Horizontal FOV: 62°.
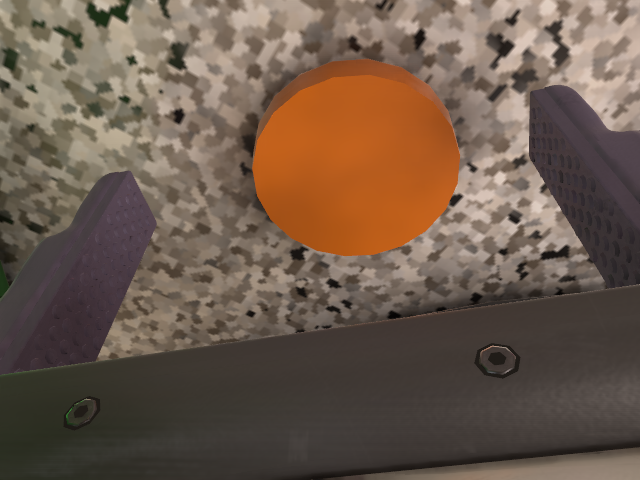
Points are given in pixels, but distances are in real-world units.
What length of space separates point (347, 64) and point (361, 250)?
6.2 centimetres

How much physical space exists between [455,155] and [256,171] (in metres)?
0.061

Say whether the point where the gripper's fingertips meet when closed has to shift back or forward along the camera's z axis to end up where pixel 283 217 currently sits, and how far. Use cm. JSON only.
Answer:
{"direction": "forward", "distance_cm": 2.3}

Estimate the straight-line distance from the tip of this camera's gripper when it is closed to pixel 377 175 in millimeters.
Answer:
21

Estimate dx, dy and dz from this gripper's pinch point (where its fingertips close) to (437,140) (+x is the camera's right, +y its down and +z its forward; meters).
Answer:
(0.033, -0.007, 0.006)

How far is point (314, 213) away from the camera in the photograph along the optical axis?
0.173 meters

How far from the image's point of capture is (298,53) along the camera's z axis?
158 mm

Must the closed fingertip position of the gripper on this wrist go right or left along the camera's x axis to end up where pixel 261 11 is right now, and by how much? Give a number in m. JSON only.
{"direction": "left", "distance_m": 0.018}

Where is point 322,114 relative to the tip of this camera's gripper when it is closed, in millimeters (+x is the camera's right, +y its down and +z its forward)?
(-1, -14, 2)

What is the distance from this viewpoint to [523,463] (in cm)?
5.0

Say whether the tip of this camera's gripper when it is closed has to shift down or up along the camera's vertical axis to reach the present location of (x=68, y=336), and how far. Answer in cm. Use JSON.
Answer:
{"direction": "down", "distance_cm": 4.3}

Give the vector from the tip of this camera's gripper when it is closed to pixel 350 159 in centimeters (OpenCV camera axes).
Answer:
(0.7, -0.3, 1.0)

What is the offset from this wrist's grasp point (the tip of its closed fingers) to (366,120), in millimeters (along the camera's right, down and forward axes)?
(12, -13, 2)

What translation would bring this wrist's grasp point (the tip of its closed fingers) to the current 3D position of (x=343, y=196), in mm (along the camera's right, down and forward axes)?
(6, 8, 18)

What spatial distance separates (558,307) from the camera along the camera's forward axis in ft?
0.205

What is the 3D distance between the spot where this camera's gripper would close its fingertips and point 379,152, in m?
0.019

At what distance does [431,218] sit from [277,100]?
0.204 ft

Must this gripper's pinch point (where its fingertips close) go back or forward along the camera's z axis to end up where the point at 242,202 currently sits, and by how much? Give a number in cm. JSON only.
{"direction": "forward", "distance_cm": 3.9}

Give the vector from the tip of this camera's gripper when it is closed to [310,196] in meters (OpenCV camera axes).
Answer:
(-0.005, 0.008, 0.018)

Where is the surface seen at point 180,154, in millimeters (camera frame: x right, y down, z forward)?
(-47, -29, 179)
